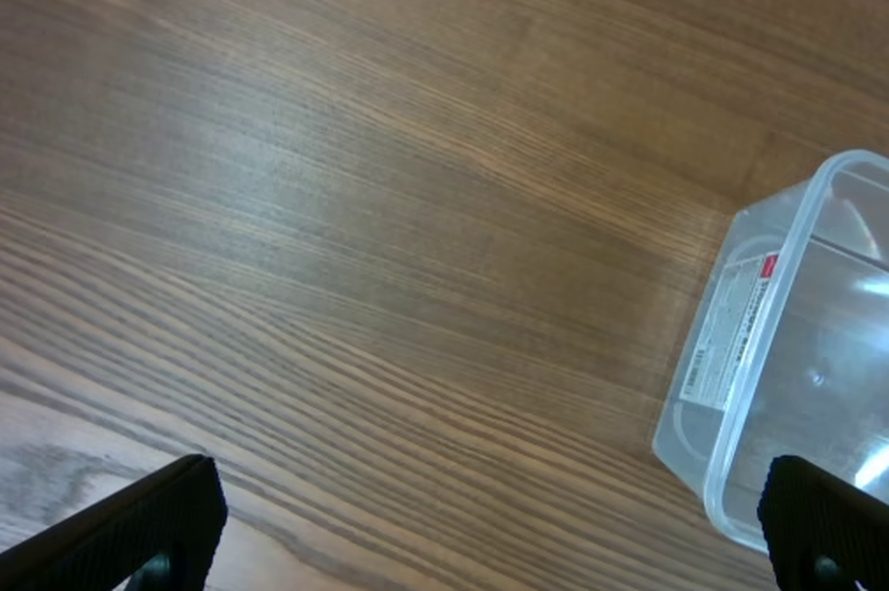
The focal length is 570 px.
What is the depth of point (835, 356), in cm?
35.4
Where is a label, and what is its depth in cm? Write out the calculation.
Pixel: (745, 278)
Edges: (701, 403), (752, 258)
Size in the image = sqrt((752 - 701)**2 + (403 - 258)**2) = 154 px
Physical size ~ 7.6 cm
Depth = focal length * physical size / size in the image = 570 * 7.6 / 154 = 28.1 cm
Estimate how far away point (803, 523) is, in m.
0.084
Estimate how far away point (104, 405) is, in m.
0.310
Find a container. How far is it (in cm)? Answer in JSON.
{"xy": [870, 359], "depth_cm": 35.7}
